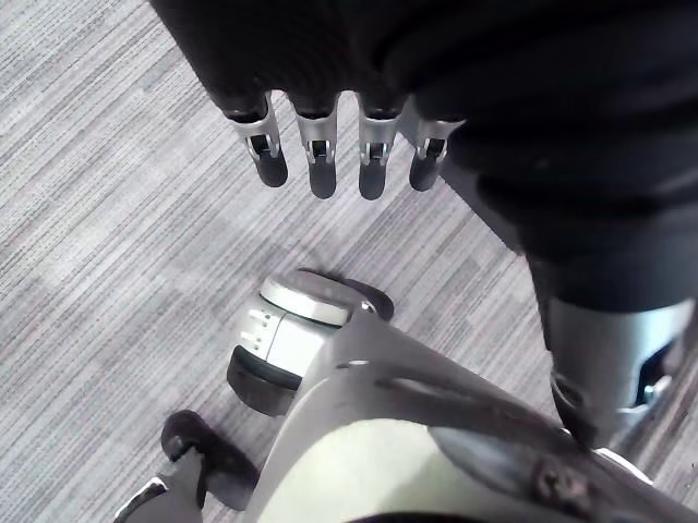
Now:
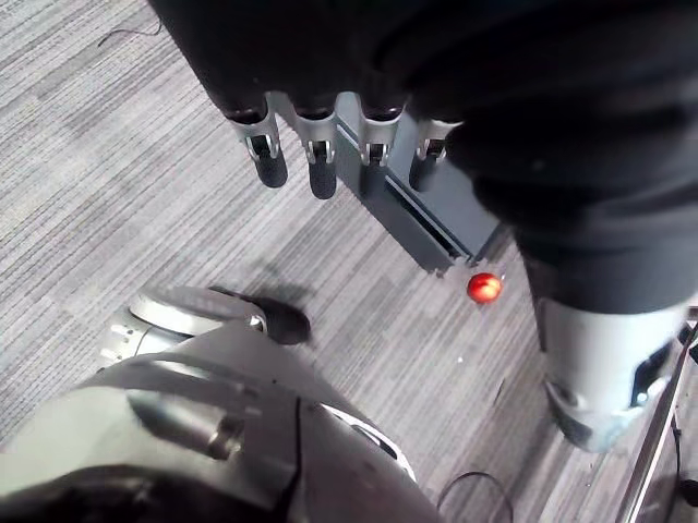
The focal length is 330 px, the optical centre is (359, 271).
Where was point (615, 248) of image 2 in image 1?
on the gripper
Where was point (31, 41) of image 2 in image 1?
[133, 35]
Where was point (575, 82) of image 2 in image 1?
on the gripper
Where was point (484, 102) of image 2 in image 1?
on the gripper
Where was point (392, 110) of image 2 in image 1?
on the gripper
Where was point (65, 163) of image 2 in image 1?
[171, 153]
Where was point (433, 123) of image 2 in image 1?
on the gripper
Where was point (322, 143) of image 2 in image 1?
on the gripper
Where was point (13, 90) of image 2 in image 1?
[122, 84]
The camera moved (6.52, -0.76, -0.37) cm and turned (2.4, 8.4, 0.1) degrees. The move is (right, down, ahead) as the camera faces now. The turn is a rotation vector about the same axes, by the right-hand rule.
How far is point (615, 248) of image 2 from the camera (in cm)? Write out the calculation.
Same point in image 1: it moves with the camera, so can't triangulate
Depth ≈ 6.4 cm
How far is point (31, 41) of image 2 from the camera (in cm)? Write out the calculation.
Same point in image 1: (133, 35)
Lens distortion: too large to triangulate
Depth ≈ 51.4 cm
